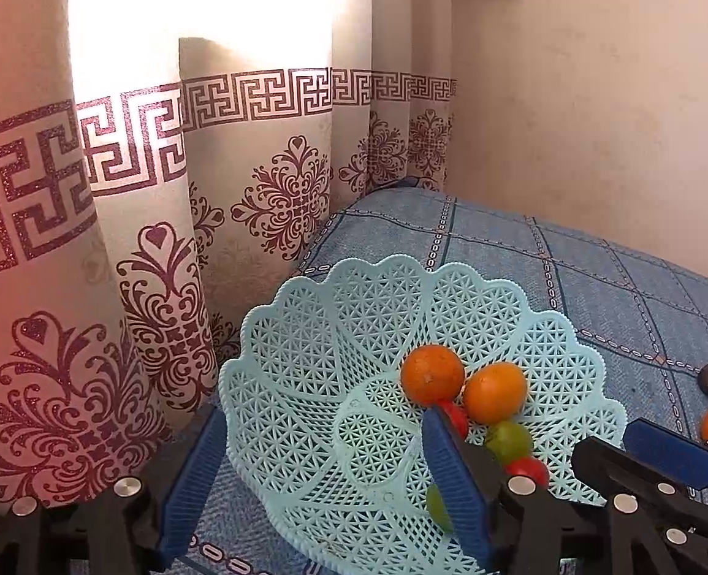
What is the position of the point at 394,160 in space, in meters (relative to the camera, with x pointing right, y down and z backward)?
(0.070, -0.213, -0.611)

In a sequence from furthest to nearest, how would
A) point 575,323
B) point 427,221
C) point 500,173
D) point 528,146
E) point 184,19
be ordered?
point 500,173 > point 528,146 > point 427,221 > point 575,323 > point 184,19

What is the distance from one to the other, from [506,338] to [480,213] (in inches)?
11.78

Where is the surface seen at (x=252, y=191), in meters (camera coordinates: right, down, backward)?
(-0.100, -0.097, -0.361)

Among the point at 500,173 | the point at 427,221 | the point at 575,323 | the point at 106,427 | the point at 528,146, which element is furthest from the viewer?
the point at 500,173

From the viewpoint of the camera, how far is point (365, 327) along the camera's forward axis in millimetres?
254

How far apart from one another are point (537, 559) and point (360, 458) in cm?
15.0

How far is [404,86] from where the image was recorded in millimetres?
547

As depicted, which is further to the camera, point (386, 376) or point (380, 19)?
point (380, 19)

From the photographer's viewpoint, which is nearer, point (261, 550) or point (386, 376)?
point (261, 550)

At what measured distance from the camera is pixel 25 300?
95 mm

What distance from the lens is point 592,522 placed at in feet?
0.201

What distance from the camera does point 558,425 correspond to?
0.191m

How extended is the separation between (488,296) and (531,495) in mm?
198

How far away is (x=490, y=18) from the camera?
0.830 meters

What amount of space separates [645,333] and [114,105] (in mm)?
459

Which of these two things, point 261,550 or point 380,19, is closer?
point 261,550

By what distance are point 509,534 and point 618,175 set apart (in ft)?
3.953

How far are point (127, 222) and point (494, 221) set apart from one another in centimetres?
43.8

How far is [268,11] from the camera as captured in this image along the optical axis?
0.281 m

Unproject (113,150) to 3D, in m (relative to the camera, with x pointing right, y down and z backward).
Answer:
(-0.108, -0.066, -0.141)

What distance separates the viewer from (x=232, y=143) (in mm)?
329

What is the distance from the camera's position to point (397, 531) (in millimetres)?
151
